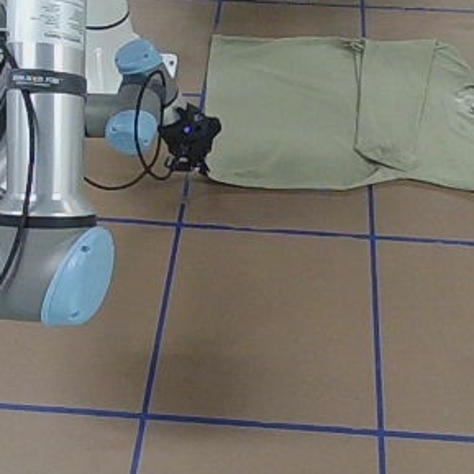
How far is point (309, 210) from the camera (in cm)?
127.6
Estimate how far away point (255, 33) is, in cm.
162.5
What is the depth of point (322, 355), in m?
1.09
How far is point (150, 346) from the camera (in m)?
1.10
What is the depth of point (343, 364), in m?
1.08
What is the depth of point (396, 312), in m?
1.14
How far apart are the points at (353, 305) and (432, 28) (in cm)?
90.8
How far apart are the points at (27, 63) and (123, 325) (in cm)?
58.2
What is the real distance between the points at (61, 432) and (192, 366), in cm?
24.1
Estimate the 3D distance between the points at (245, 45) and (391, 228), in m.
0.66
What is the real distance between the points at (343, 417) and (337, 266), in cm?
30.3
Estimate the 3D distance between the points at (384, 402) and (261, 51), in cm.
96.0
